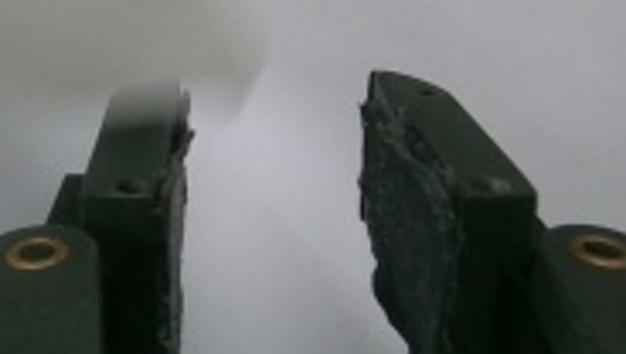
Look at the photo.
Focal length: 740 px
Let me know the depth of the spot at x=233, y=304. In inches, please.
~5.9 in

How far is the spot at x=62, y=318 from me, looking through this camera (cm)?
~6.2 cm

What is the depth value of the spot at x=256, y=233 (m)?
~0.157 m

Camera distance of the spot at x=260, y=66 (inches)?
~7.3 in

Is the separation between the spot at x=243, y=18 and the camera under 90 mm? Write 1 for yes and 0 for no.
0

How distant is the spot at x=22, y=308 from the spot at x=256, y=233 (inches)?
~3.7 in

